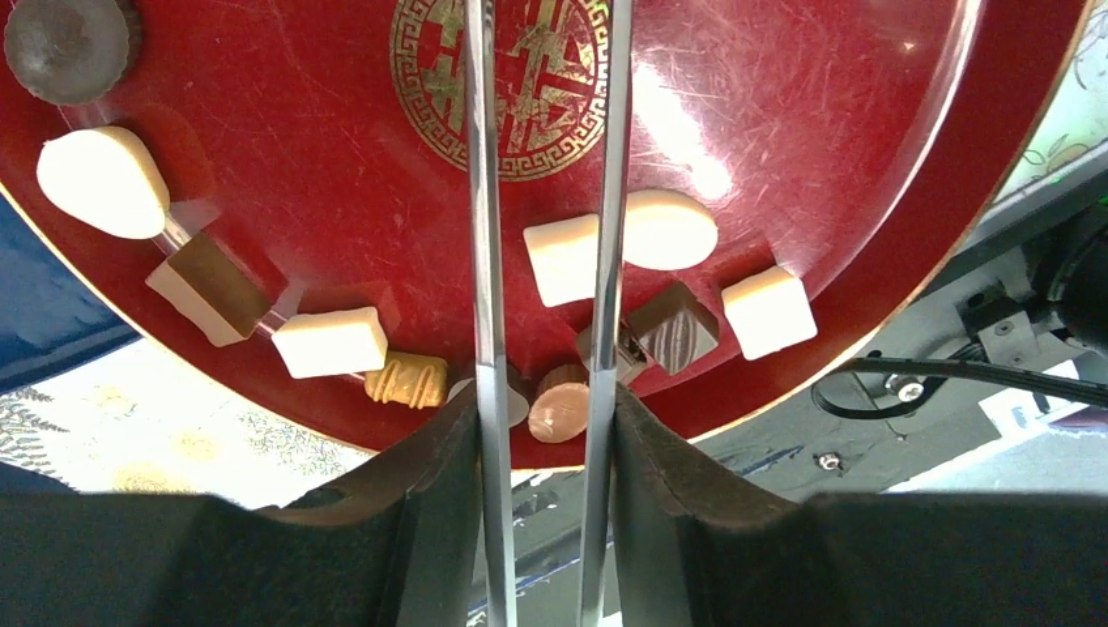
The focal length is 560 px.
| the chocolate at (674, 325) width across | 2.7 centimetres |
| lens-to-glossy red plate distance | 17.8 centimetres |
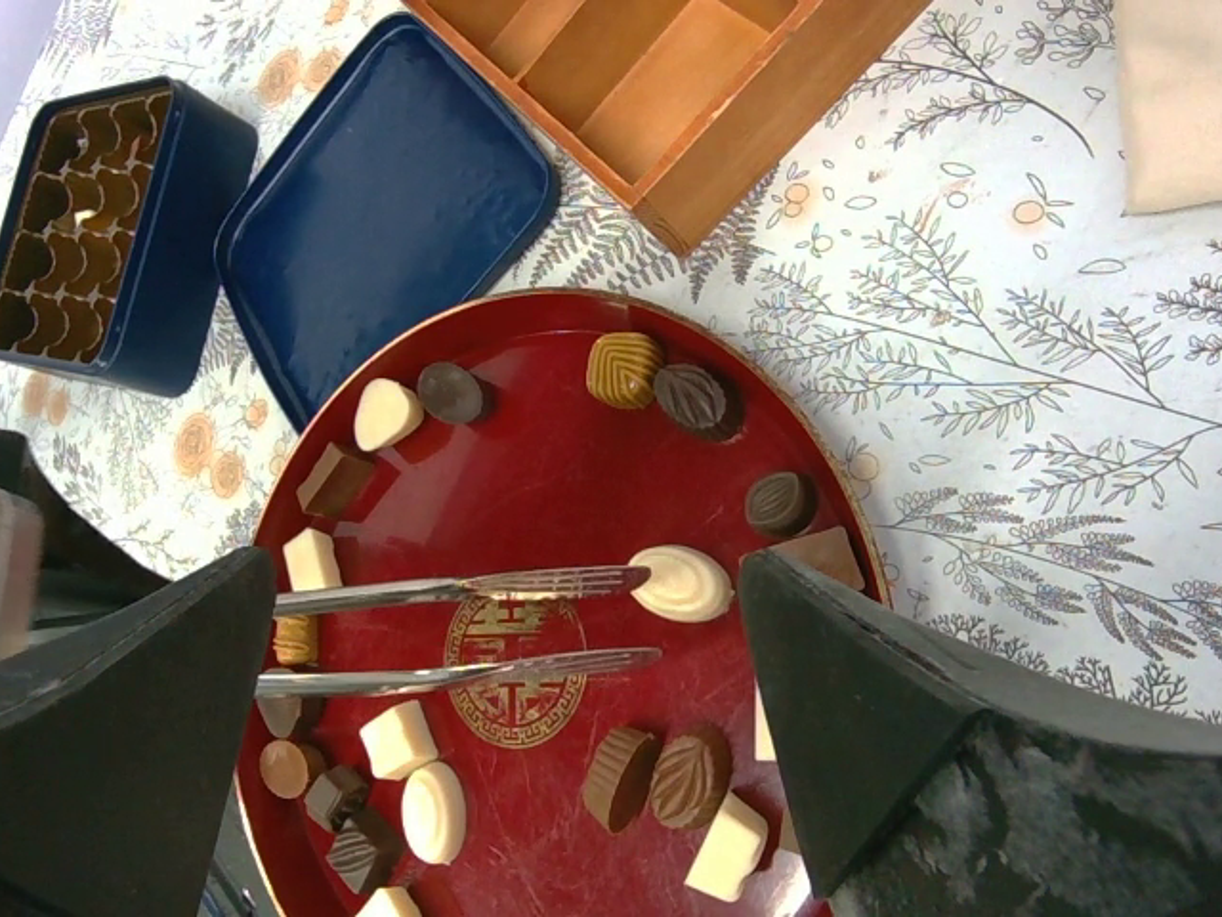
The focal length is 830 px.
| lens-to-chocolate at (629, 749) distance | 28.4 centimetres |
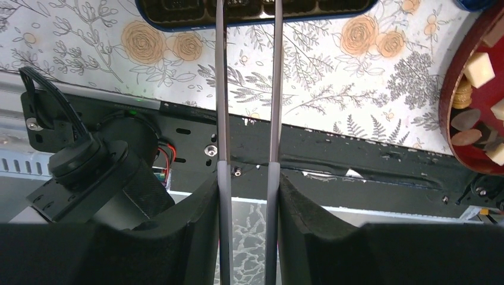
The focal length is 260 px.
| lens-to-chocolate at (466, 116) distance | 31.0 centimetres |
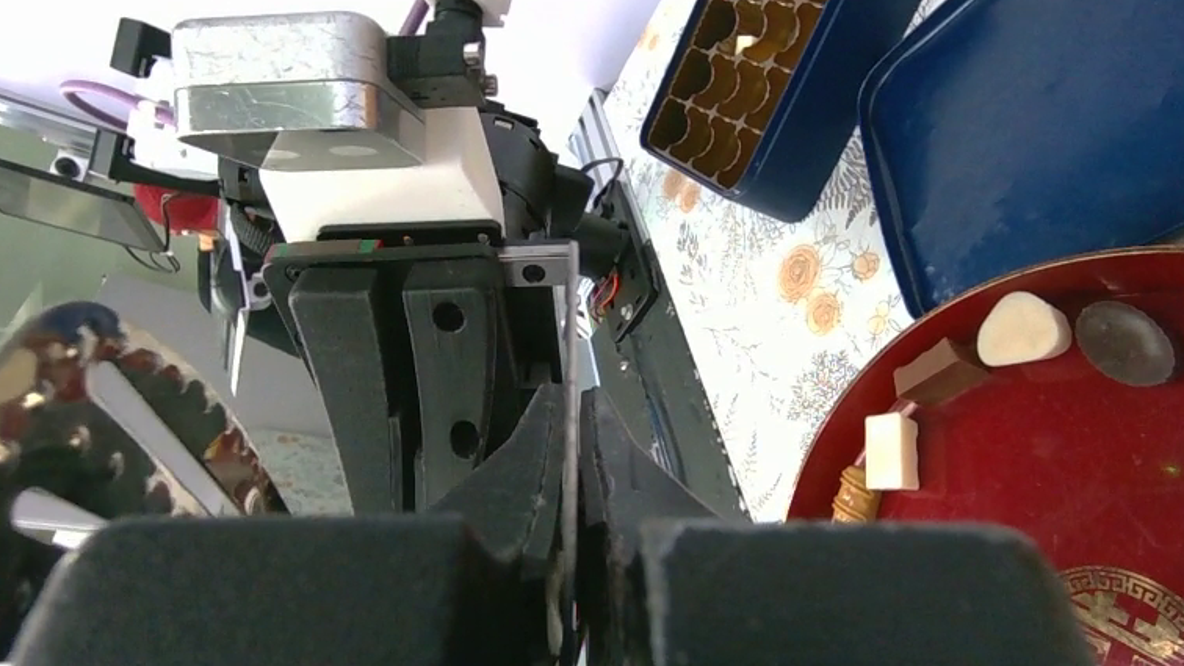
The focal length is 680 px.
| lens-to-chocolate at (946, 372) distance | 30.8 centimetres |
